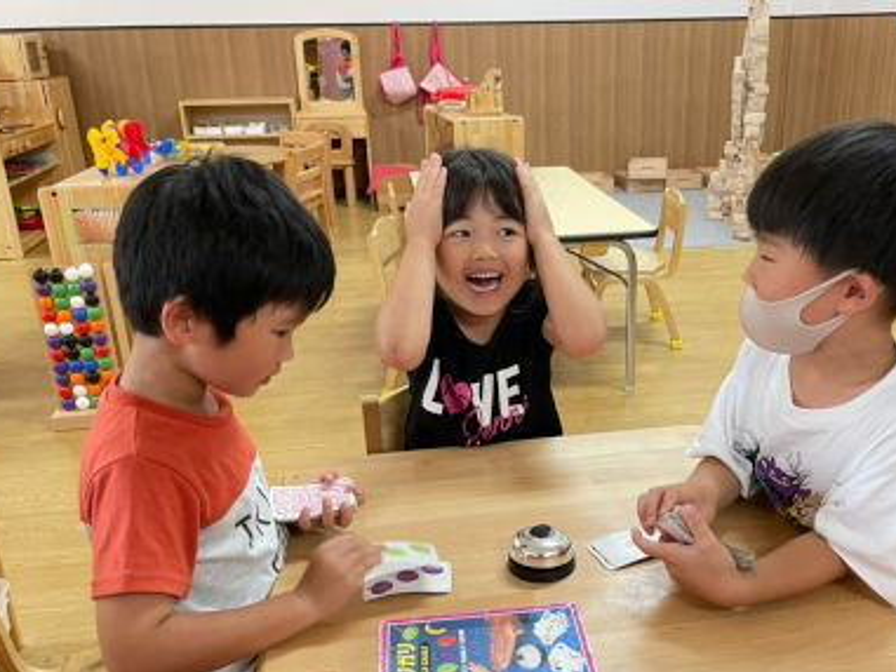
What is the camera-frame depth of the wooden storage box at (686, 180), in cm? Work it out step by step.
Edges: (666, 178), (706, 178)
Actual size across the view ≈ 34.4 cm
Size in the image = 706 - 666 = 40 px
Focal length ≈ 850 px
Depth = focal length × actual size / size in the image = 850 × 34.4 / 40 = 731.0 cm
